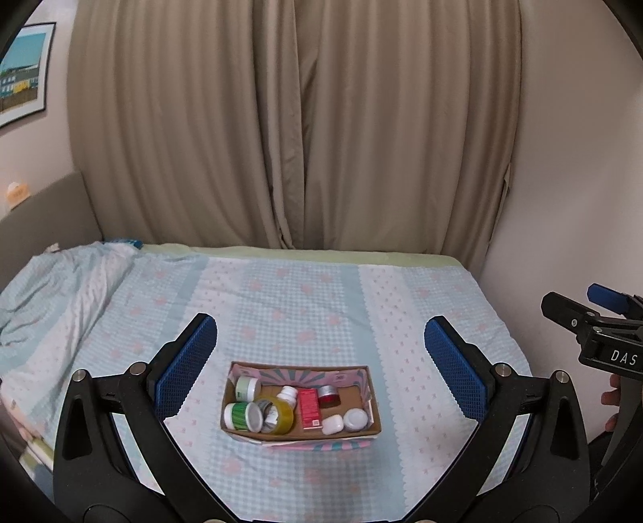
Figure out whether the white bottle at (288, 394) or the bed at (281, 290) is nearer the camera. the white bottle
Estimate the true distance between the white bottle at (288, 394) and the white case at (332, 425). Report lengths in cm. 13.4 centimeters
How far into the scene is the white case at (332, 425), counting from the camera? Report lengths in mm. 441 millimeters
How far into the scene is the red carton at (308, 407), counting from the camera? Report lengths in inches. 19.4 inches
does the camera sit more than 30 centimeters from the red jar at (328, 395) yes
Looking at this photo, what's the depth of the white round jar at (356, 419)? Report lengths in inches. 17.4 inches
